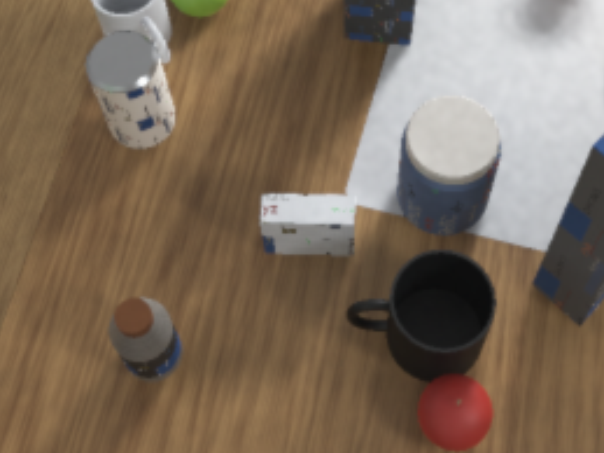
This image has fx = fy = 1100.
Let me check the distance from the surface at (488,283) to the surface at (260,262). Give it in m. 0.230
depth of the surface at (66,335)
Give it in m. 1.035
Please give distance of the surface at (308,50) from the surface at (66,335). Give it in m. 0.372
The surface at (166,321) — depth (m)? 0.951
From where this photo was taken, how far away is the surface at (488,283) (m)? 0.935
